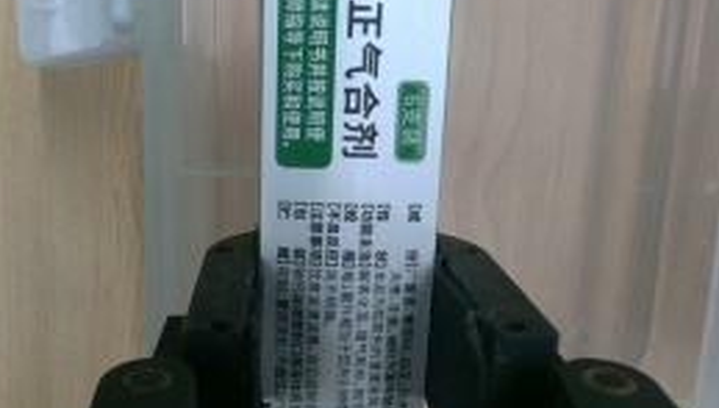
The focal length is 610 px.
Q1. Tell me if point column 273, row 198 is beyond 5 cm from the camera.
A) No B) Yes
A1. B

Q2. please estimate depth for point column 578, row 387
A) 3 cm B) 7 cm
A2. B

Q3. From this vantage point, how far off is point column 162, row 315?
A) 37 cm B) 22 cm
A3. B

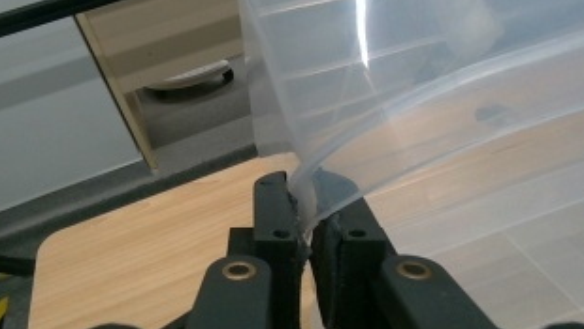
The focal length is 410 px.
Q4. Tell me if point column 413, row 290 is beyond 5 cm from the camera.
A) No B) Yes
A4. B

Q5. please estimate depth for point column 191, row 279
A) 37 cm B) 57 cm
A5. A

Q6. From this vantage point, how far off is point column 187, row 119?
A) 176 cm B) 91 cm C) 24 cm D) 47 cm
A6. A

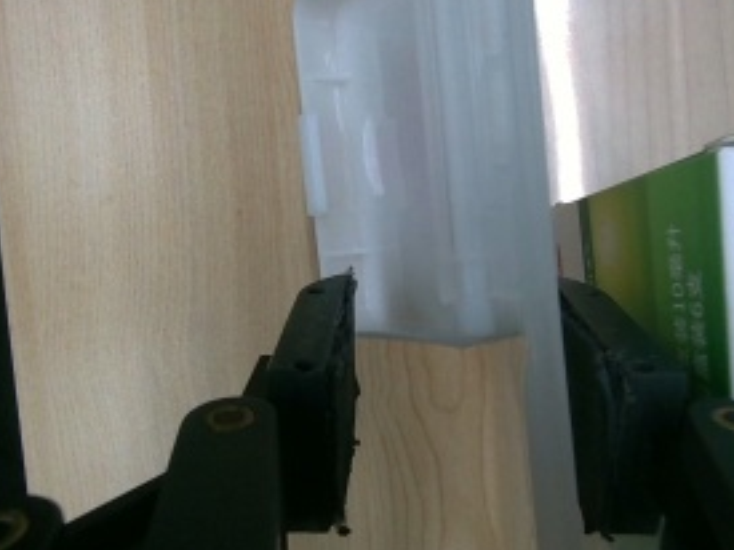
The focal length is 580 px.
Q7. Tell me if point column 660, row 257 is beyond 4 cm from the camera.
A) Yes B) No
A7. A

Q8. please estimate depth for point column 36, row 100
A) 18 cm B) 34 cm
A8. A

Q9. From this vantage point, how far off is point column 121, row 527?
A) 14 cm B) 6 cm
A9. B

